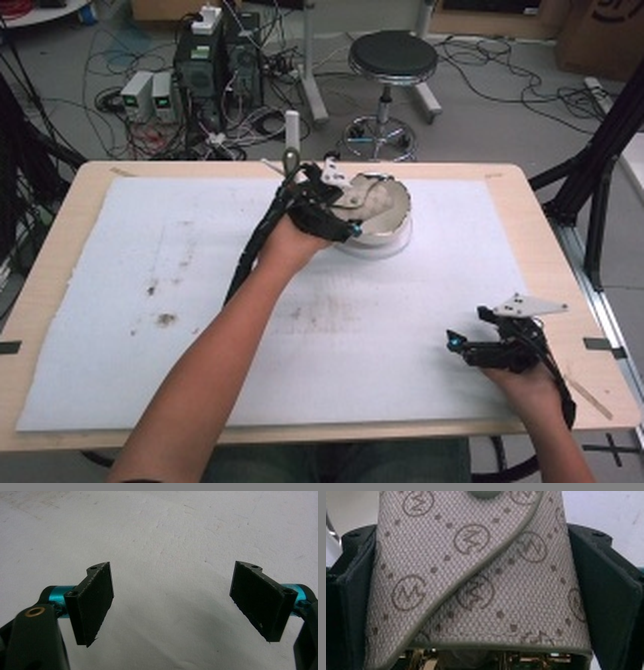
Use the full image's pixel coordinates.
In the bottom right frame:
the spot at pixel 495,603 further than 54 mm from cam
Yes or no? Yes
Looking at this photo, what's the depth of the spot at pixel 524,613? Around 71 mm.
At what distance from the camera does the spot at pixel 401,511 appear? Estimated at 75 mm.
